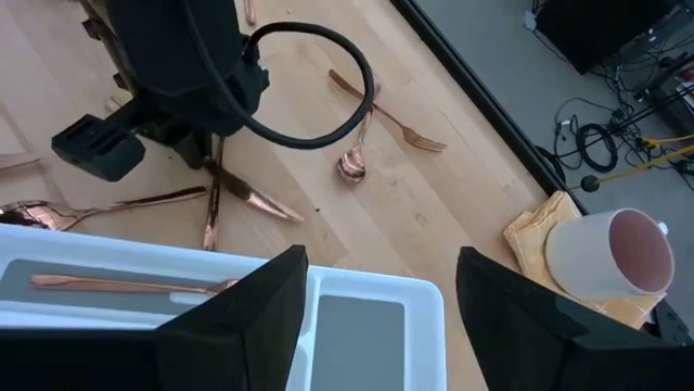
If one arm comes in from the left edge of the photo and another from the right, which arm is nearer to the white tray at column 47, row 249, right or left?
Left
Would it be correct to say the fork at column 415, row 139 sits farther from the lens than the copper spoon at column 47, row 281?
Yes
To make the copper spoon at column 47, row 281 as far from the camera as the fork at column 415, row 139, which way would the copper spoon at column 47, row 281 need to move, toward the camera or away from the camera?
Away from the camera
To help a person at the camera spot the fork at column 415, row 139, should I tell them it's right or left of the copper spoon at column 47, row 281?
Right
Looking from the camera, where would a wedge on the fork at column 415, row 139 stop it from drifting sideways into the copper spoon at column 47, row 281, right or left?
Left
